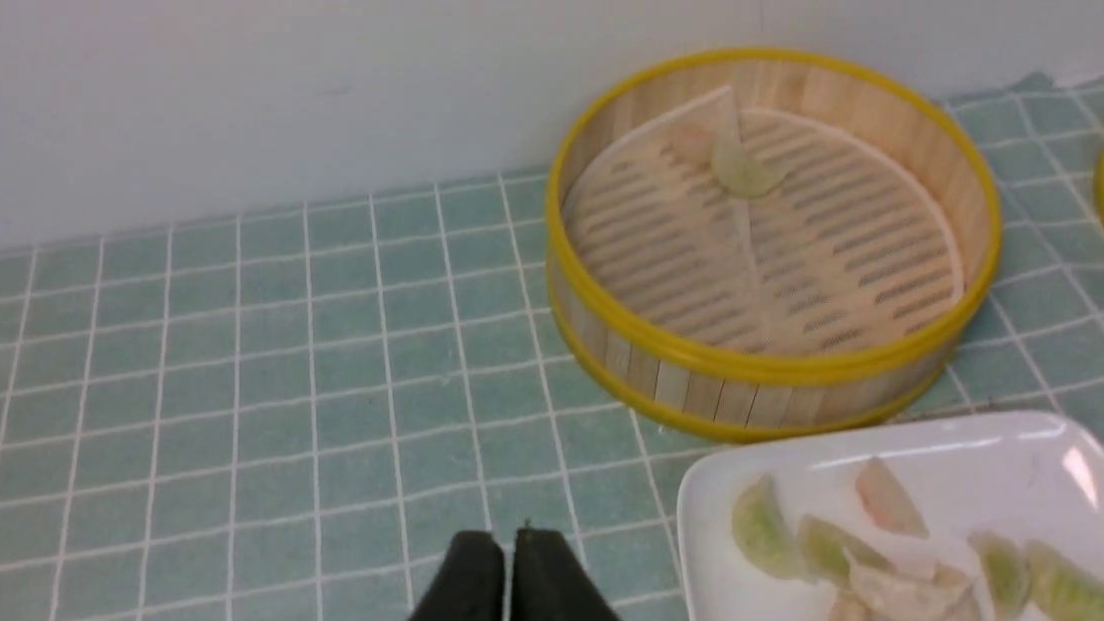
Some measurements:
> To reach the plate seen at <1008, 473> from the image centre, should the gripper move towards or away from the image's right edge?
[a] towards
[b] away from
a
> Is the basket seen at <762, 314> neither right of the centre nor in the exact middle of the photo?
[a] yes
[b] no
b
